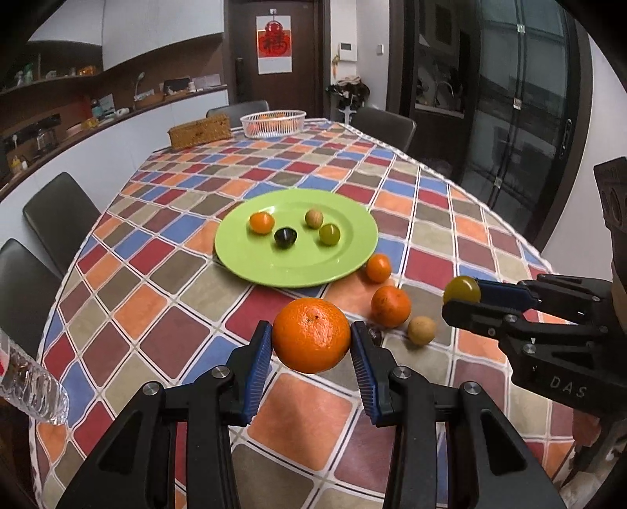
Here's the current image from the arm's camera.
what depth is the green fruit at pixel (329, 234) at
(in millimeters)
302 mm
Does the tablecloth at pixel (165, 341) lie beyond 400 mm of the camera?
no
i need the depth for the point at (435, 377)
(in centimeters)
18.4 cm
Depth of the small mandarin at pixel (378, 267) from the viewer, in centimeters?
25.7 cm
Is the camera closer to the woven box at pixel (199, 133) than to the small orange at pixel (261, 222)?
no
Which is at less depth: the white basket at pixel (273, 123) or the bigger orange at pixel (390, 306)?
the bigger orange
